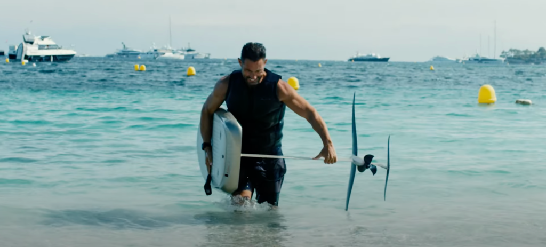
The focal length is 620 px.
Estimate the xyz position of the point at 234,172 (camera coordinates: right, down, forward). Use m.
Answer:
(-0.28, 0.35, 4.47)

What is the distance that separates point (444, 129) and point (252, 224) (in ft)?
28.3

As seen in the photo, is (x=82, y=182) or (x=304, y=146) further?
(x=304, y=146)

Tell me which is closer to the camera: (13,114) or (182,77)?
(13,114)

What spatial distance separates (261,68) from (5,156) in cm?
584

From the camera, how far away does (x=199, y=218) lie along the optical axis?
548 cm

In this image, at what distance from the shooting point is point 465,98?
22.5m

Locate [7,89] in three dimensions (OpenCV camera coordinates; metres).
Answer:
(-10.82, -1.39, 25.20)

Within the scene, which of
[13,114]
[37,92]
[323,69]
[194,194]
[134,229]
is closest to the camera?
[134,229]

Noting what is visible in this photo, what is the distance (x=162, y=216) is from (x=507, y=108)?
1506cm

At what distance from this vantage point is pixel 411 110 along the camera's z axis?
688 inches

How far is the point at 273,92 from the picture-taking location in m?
4.39

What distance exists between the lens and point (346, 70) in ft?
207

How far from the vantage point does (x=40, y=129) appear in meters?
11.9

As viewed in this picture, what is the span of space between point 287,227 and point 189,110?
39.6 feet

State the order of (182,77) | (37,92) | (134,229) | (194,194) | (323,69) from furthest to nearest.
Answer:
1. (323,69)
2. (182,77)
3. (37,92)
4. (194,194)
5. (134,229)

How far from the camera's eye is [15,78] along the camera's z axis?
3447cm

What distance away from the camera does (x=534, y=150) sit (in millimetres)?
9891

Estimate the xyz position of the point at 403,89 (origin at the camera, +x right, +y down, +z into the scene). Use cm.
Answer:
(594, -153, 2817)

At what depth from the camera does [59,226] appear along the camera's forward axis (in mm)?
5090

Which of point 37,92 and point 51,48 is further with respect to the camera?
point 51,48

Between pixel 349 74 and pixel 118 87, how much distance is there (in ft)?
80.5

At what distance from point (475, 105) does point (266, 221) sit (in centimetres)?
1555
